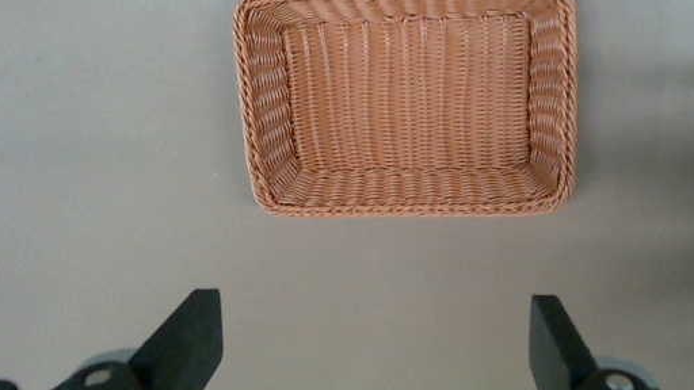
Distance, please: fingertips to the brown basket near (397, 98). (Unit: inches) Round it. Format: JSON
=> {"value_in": 17}
